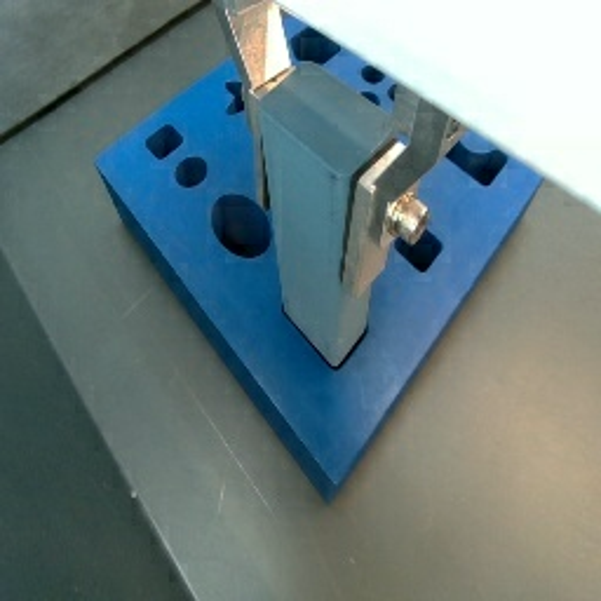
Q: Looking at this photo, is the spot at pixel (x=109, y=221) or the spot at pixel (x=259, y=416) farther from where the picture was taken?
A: The spot at pixel (x=109, y=221) sits farther back.
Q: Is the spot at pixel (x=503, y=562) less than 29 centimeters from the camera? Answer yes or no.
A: Yes.
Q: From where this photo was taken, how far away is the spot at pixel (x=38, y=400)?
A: 20.5 centimeters, roughly.
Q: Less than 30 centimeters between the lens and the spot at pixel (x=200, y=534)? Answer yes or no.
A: Yes.
